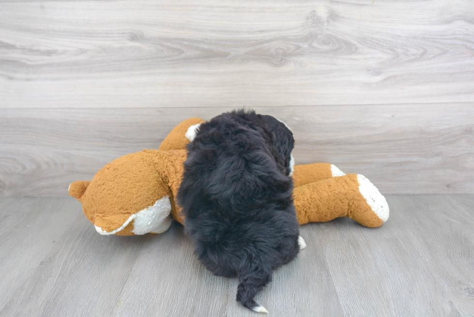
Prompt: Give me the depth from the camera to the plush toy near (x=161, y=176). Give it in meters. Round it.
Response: Maybe 0.75 m.

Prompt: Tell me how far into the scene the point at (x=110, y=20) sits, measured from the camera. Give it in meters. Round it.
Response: It's about 0.86 m away.

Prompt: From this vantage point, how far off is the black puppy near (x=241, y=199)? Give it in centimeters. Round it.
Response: It's about 64 cm away.

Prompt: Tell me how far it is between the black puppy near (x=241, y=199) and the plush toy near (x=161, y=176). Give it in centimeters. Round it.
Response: They're about 18 cm apart.

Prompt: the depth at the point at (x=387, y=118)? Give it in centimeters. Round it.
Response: Maybe 89 cm.

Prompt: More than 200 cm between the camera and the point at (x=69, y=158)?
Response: No

